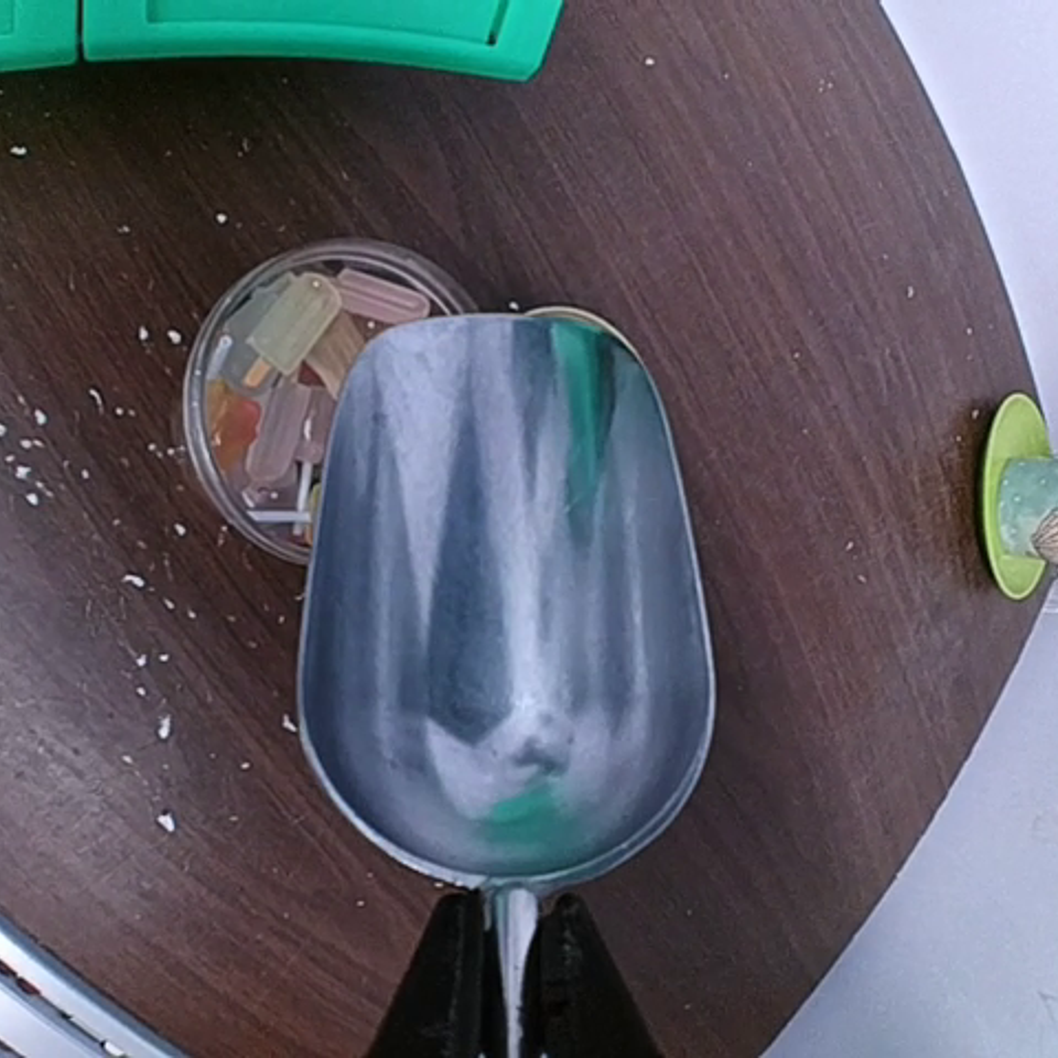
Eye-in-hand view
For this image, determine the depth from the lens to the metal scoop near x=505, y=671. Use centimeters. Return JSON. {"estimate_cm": 10.4}
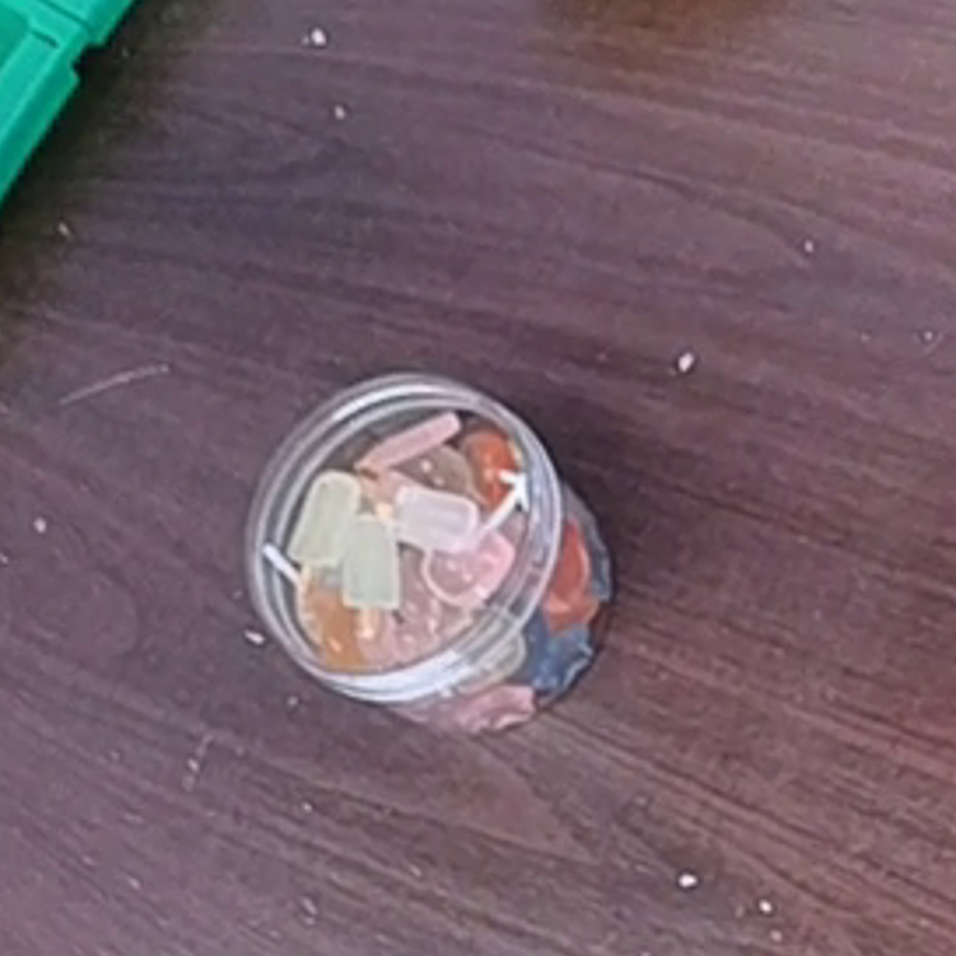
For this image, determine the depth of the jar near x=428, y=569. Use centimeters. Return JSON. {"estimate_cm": 29.4}
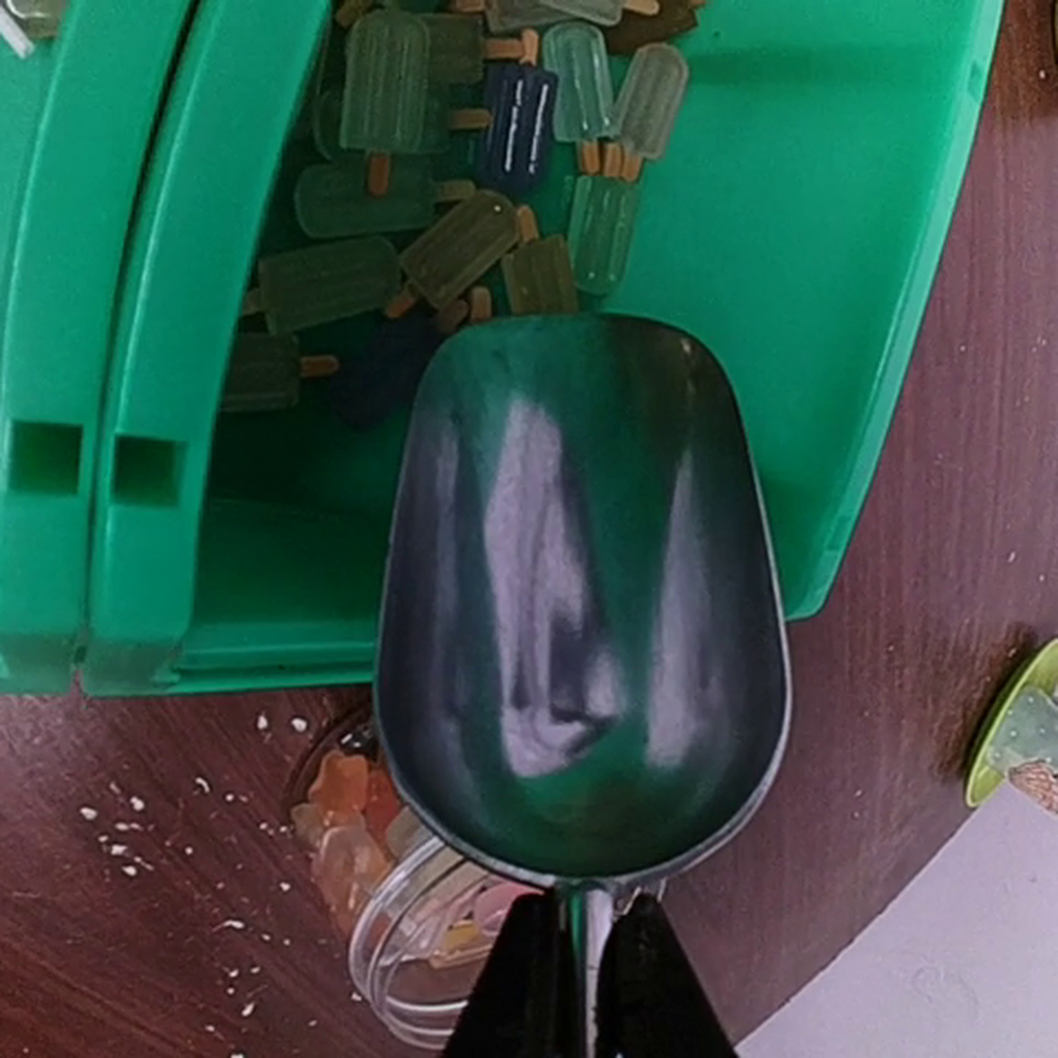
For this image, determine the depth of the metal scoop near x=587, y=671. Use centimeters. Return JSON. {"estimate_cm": 9.3}
